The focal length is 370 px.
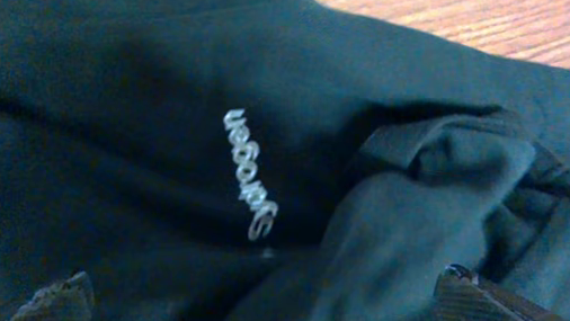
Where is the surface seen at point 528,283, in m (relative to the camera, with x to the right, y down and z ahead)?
(0.122, 0.061, 0.189)

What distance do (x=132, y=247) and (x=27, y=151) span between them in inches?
2.34

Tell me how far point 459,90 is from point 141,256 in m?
0.18

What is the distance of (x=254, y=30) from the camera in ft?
0.58

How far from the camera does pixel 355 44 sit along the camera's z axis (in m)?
0.19

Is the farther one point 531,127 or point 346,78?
point 531,127

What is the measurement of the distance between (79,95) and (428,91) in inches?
6.82

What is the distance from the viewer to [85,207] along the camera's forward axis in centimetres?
14.9

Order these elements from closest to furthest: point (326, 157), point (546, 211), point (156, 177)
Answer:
1. point (156, 177)
2. point (326, 157)
3. point (546, 211)

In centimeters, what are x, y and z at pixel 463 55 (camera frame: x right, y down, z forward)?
(10.0, -5.9, 21.1)

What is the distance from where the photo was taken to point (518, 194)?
0.21 meters

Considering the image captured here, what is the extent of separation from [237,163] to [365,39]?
94 mm

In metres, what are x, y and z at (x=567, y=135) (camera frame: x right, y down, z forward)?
(0.166, -0.015, 0.222)

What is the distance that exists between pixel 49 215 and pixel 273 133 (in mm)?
103

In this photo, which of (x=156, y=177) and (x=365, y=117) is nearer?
(x=156, y=177)

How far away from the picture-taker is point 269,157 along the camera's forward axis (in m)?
0.18

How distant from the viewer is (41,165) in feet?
0.48

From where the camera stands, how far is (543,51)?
0.23 metres

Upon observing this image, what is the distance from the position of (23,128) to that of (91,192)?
1.56 inches

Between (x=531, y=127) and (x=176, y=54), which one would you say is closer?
(x=176, y=54)

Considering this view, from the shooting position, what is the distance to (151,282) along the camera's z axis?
0.15 meters

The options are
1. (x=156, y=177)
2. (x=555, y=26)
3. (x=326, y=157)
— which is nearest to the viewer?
(x=156, y=177)

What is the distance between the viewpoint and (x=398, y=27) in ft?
0.66
